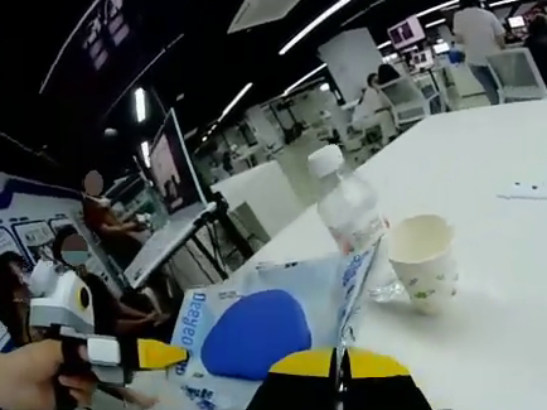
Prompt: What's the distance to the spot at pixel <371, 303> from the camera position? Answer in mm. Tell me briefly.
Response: 277 mm from the camera.

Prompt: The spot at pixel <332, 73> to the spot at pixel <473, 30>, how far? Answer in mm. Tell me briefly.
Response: Around 3801 mm, point to point.

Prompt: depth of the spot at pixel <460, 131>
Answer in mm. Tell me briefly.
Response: 580 mm or so.

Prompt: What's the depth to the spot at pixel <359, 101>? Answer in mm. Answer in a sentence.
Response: That's 3172 mm.

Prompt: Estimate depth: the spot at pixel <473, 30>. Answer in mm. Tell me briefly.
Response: Looks like 1468 mm.

